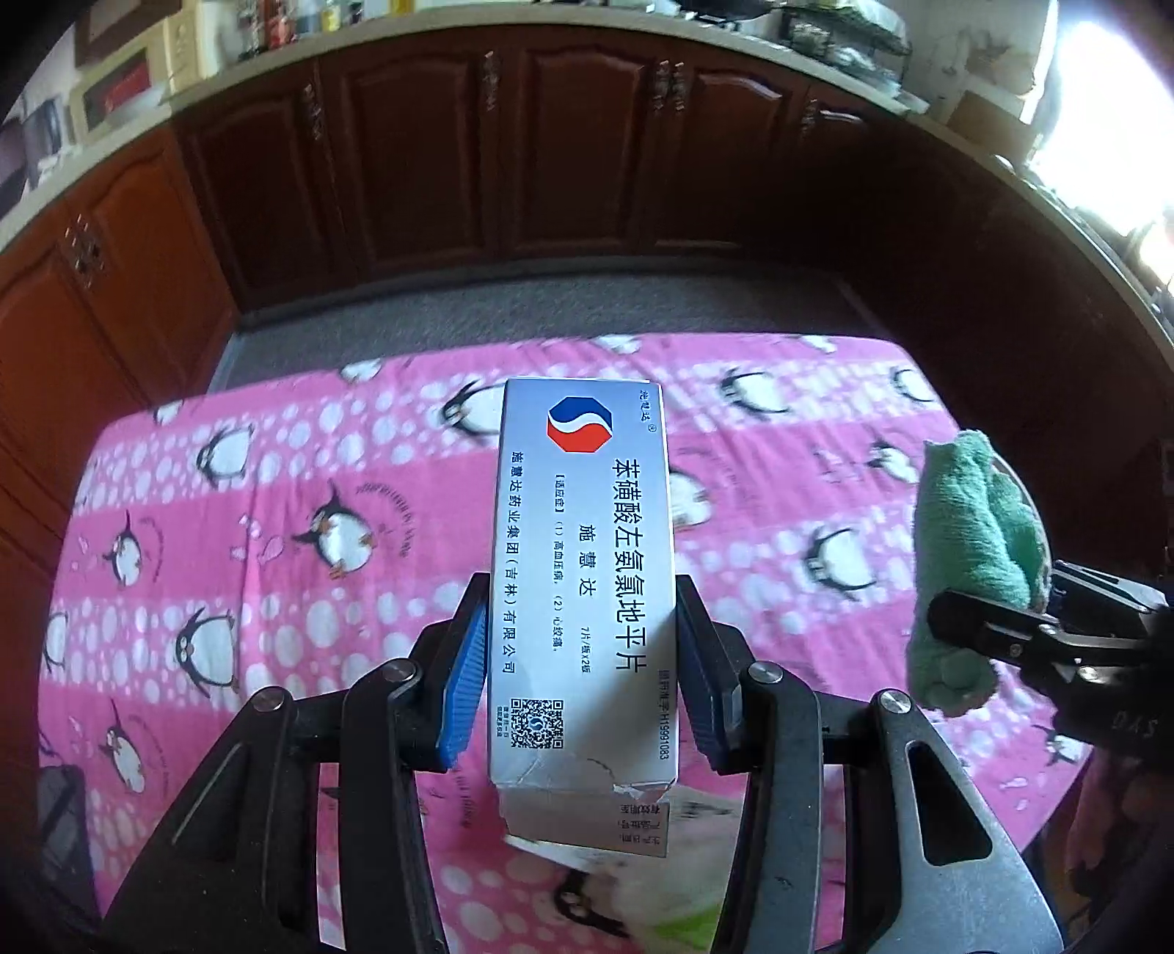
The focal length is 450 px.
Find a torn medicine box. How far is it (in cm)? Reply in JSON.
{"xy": [585, 588], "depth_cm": 10.5}
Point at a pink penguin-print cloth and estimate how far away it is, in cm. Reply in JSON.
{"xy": [279, 531], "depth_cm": 22.2}
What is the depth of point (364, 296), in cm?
109.8
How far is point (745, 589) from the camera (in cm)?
23.1
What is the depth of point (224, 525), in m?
0.22
